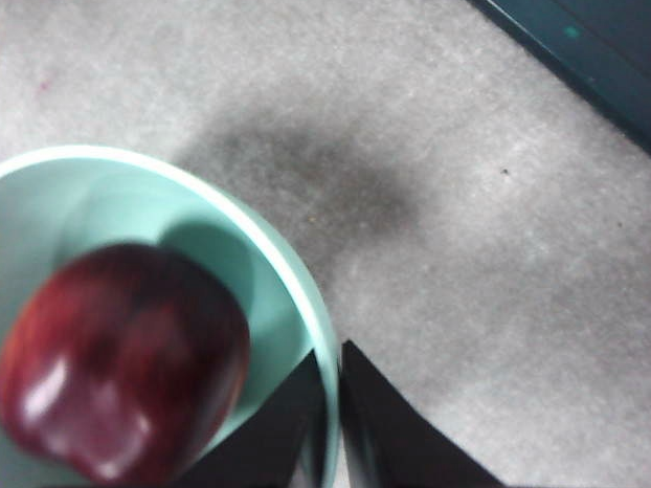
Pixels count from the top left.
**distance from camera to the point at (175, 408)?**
114 mm.

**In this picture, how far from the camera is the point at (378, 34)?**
141 mm.

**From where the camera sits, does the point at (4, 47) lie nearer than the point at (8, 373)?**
No.

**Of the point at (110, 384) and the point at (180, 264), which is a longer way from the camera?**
The point at (180, 264).

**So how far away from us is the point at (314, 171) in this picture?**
152 mm.

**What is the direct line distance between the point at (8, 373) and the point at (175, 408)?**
39 mm.

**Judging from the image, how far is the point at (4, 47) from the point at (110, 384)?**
141 mm.

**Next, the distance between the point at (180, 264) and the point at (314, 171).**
51 mm.

